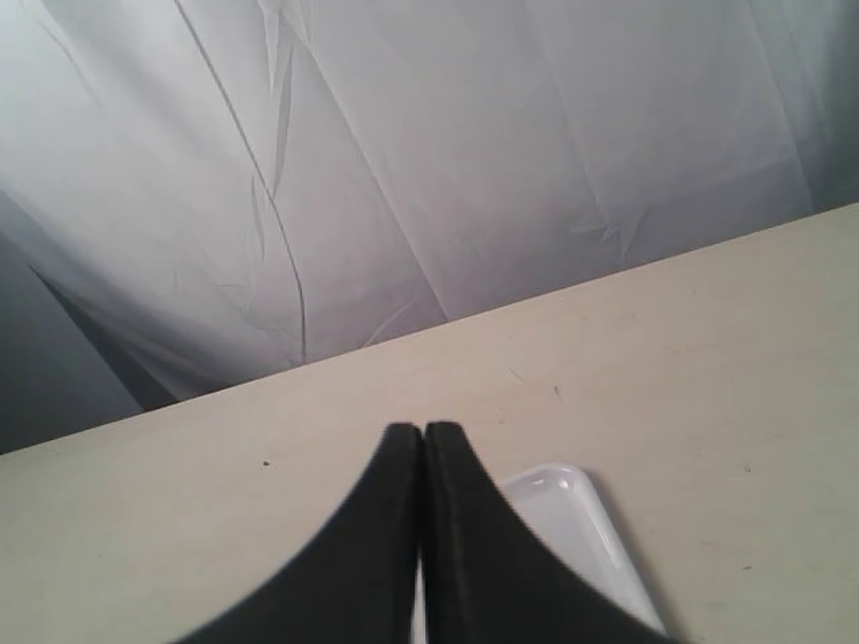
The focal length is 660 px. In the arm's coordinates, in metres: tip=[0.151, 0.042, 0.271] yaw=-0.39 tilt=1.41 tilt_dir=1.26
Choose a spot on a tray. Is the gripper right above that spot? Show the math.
Tray: pixel (577, 515)
Spot straight below the gripper: below the image
Error right in the image ~ -0.018 m
Error up in the image ~ 0.237 m
Image right, in the arm's axes = (cos(yaw), sin(yaw)) = (cos(-0.39), sin(-0.39)) = (0.925, -0.380)
Image up, in the arm's axes = (-sin(yaw), cos(yaw)) = (0.380, 0.925)
Move = error right * image right + error up * image up = -0.018 * (0.925, -0.380) + 0.237 * (0.380, 0.925) = (0.073, 0.226) m
Target = tip + move = (0.151, 0.042) + (0.073, 0.226) = (0.224, 0.268) m
Distance to move = sqrt(0.073**2 + 0.226**2) = 0.237 m
Lined up (within 0.02 m)? 0.237 >= 0.02, so no
